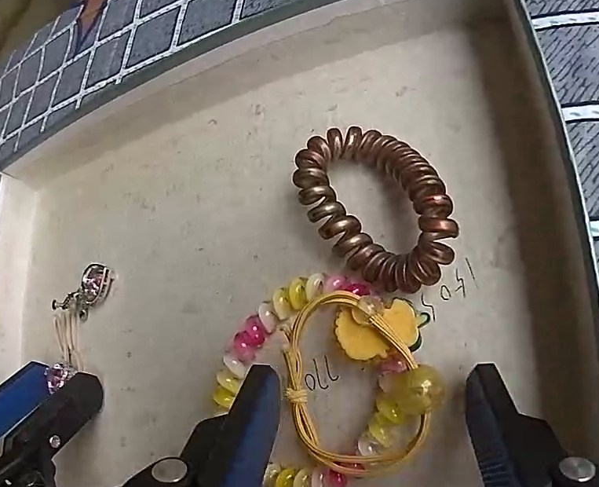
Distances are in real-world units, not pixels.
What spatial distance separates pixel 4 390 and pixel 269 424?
0.497 feet

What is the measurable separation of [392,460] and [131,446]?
0.384 feet

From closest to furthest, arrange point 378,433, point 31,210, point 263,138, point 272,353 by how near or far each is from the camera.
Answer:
point 378,433 < point 272,353 < point 263,138 < point 31,210

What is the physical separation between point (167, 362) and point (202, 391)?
0.071 feet

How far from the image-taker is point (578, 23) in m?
0.14

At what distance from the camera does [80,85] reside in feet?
0.95

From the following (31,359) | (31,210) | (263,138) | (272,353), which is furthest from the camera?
(31,210)

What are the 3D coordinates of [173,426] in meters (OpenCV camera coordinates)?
(-0.050, 0.070, 0.174)

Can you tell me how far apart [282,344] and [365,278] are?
0.124 ft

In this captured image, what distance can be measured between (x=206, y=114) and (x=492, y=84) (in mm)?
123

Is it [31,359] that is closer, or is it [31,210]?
[31,359]

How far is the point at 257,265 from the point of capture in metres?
0.17

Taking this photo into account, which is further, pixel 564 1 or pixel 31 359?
pixel 31 359

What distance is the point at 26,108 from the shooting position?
33.4 centimetres

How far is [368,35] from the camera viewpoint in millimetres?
167

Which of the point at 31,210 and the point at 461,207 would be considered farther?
the point at 31,210

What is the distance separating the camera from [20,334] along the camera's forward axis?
0.25m

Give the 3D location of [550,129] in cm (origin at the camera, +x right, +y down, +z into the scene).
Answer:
(6.3, -2.9, 10.8)

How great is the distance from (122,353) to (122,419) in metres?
0.03

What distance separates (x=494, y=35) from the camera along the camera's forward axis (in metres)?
0.15

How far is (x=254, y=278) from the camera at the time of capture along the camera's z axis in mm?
171

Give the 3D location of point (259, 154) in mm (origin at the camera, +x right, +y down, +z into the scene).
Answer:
(-16, -35, 186)

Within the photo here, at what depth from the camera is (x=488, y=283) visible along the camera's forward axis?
131mm
